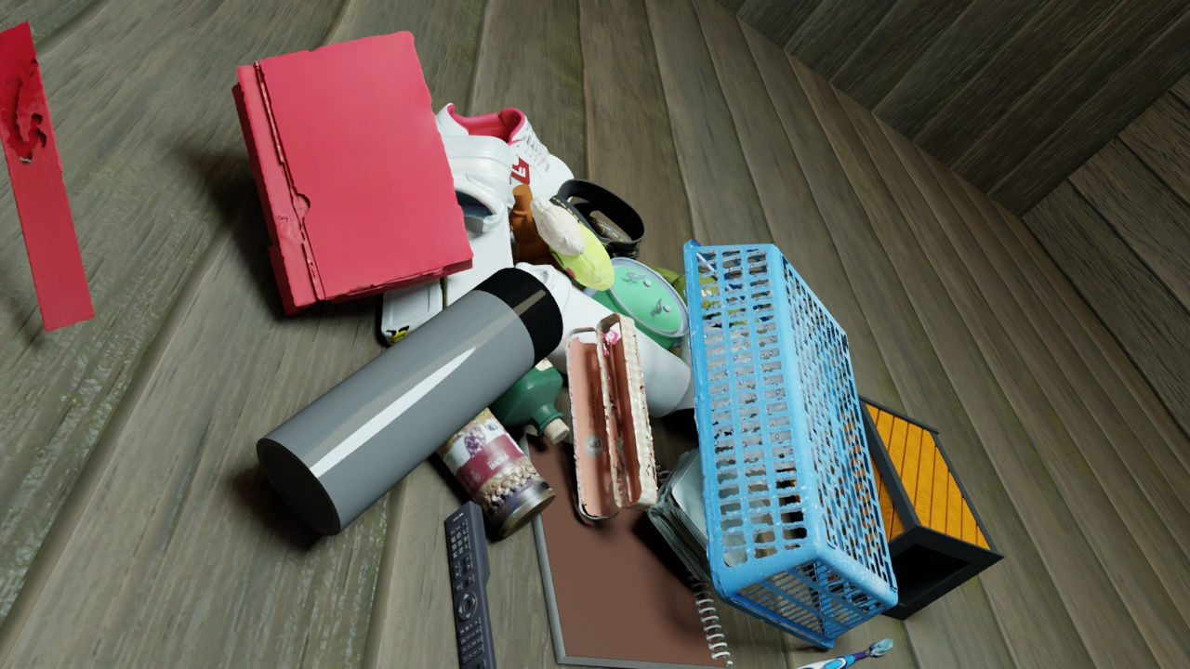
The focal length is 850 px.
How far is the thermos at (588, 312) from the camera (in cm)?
87.8
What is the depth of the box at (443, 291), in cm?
82.3
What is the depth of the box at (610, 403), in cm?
76.3
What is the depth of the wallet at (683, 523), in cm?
78.9
